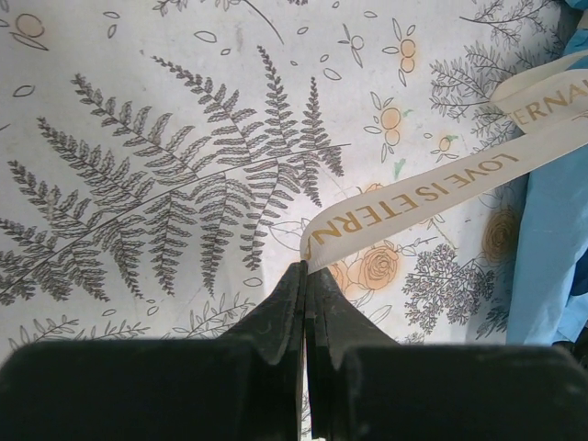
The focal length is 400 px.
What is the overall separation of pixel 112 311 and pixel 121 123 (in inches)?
3.01

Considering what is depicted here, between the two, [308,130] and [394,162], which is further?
[394,162]

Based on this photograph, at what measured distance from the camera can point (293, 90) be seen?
180mm

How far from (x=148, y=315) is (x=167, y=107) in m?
0.088

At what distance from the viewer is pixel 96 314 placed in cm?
16.4

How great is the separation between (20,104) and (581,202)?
0.886 feet

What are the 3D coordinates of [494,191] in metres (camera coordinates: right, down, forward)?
(0.133, -0.019, 0.253)

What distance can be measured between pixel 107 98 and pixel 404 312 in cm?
19.3

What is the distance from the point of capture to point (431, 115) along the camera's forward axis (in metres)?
0.217

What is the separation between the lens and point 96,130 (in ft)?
0.496

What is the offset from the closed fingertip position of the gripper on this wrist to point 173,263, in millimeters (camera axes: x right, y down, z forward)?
(-58, -2, 24)

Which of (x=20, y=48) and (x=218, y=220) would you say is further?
(x=218, y=220)

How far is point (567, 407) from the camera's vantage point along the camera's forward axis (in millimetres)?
29

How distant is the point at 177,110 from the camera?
0.530 ft

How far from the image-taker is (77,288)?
0.522 feet

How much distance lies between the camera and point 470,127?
23.2 centimetres

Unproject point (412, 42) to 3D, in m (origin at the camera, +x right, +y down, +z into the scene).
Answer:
(0.062, -0.093, 0.202)

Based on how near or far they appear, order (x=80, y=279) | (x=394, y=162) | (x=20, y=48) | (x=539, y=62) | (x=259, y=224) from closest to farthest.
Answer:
(x=20, y=48)
(x=80, y=279)
(x=259, y=224)
(x=394, y=162)
(x=539, y=62)

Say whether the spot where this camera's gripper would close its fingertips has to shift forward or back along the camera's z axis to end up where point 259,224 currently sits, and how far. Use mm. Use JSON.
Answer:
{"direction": "forward", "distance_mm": 38}

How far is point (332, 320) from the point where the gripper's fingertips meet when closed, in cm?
6.0

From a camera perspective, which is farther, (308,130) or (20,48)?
(308,130)

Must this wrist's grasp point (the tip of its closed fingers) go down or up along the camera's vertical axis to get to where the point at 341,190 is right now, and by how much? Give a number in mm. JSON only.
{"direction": "up", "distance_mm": 36}

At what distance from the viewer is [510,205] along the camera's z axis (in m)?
0.262

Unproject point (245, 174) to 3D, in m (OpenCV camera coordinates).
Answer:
(-0.021, -0.021, 0.179)

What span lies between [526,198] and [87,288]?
0.254 m

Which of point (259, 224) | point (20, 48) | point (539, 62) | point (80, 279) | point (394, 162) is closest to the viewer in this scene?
point (20, 48)

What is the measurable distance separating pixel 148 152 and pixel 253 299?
82 millimetres
